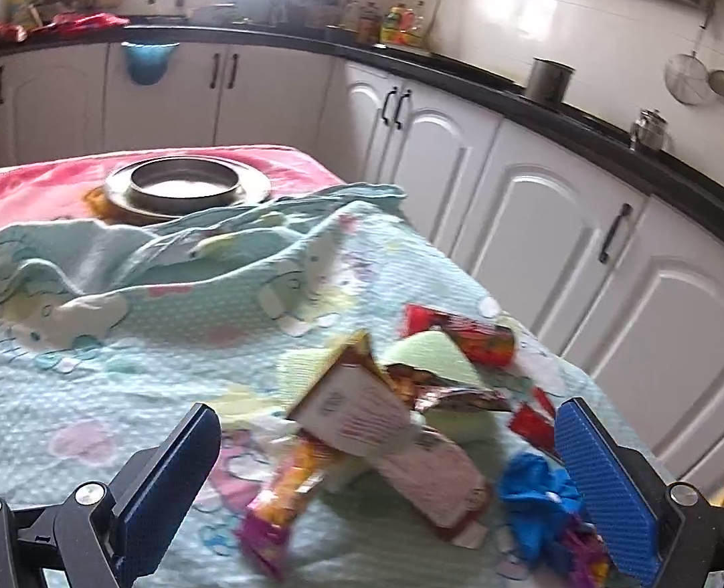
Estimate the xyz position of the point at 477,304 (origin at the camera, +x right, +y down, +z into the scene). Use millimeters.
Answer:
(108, 9, 376)

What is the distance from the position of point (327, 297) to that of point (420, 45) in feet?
5.689

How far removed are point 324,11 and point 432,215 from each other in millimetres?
1287

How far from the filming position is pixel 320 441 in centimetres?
18.2

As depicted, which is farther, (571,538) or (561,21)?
(561,21)

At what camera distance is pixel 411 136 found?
3.702 feet

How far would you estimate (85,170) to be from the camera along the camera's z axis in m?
0.437

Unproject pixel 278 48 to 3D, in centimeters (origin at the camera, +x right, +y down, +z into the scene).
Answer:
(-30.6, -86.6, 125.2)

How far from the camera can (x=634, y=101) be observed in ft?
3.285

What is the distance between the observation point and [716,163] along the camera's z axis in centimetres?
82.1

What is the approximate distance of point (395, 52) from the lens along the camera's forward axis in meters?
1.183

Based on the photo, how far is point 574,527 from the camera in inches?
6.98

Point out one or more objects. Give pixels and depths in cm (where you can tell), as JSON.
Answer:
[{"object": "blue bag", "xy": [537, 501], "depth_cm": 18.6}, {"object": "carton", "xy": [356, 407], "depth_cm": 17.2}, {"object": "metal dish", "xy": [189, 186]}]

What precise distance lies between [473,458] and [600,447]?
0.557 feet

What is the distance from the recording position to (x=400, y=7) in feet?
5.203

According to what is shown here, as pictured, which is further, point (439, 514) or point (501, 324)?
point (501, 324)

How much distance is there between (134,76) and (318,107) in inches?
27.83

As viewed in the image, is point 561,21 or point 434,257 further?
point 561,21
